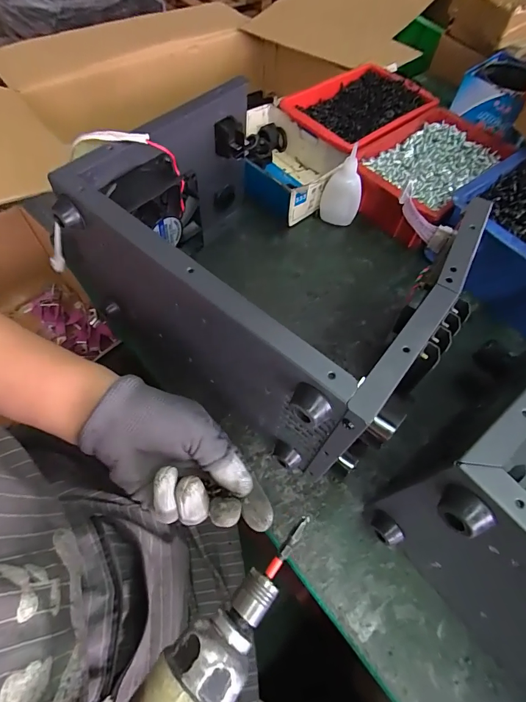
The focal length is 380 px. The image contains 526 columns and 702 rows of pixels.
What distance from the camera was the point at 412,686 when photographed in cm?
25.6

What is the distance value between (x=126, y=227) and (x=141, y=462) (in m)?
0.159

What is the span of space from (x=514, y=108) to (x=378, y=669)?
0.598 m

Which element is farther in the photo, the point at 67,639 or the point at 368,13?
the point at 368,13

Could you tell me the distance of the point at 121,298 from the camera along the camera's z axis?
0.341m

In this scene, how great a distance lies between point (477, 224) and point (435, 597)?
0.276 meters

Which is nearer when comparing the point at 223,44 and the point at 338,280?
the point at 338,280

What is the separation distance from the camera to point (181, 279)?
229mm

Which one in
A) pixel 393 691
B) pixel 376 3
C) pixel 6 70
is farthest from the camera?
pixel 376 3

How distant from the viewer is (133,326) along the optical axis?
0.362 metres

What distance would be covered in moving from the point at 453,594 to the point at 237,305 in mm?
268

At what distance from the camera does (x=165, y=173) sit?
0.324 meters

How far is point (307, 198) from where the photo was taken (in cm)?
44.3

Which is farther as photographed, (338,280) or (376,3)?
(376,3)

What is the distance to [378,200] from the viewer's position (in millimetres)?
444

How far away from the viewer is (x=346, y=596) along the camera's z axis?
11.10 inches

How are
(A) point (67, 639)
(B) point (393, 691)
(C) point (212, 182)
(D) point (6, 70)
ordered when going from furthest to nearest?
1. (D) point (6, 70)
2. (C) point (212, 182)
3. (B) point (393, 691)
4. (A) point (67, 639)

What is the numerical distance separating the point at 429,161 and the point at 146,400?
47.1 cm

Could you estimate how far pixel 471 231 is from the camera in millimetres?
262

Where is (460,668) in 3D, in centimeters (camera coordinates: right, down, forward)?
(13.8, 22.1, 26.3)

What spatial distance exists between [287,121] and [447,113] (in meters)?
0.216

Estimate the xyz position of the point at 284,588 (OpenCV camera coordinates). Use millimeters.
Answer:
(47, 534, 849)

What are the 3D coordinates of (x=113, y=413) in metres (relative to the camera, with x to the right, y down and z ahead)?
(-0.102, 0.042, 0.256)
